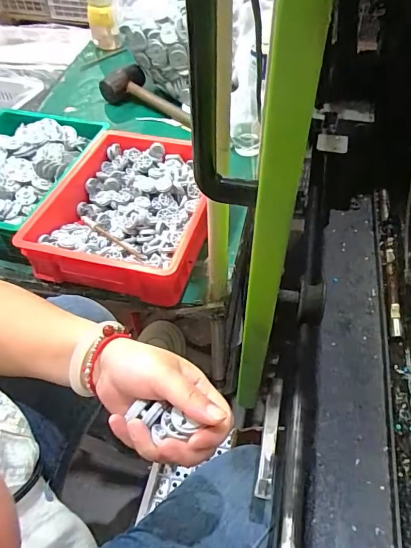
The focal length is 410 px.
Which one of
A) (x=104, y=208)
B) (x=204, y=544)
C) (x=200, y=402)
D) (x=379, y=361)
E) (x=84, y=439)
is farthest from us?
(x=84, y=439)

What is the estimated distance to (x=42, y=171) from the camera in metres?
0.80

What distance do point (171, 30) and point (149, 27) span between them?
7.1cm

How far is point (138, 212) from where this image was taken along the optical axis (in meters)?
0.71

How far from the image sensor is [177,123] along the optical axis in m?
1.01

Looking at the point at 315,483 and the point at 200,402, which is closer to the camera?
the point at 200,402

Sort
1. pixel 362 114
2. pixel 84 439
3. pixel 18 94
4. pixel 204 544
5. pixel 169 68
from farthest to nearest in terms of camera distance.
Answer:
pixel 18 94, pixel 84 439, pixel 169 68, pixel 362 114, pixel 204 544

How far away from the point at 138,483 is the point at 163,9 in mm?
1283

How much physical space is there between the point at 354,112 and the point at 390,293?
279 millimetres

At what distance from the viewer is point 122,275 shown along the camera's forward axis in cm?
60.8

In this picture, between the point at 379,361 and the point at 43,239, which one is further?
the point at 43,239

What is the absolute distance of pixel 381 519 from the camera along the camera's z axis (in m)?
0.42

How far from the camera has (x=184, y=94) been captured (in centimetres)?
102.8

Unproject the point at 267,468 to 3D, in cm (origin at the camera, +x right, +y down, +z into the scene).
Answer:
(6.0, 18.8, 40.1)

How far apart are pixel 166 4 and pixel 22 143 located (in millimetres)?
526

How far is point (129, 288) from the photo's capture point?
0.64 m

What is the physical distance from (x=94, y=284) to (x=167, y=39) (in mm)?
627

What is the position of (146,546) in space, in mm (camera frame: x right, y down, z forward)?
(-64, 296, 449)

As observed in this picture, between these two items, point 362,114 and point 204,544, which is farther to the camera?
point 362,114

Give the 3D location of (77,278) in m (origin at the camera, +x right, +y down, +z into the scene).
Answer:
(-0.209, 0.007, 0.674)

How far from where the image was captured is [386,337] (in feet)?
1.83

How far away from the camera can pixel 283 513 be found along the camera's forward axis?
361 mm

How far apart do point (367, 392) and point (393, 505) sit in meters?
0.12
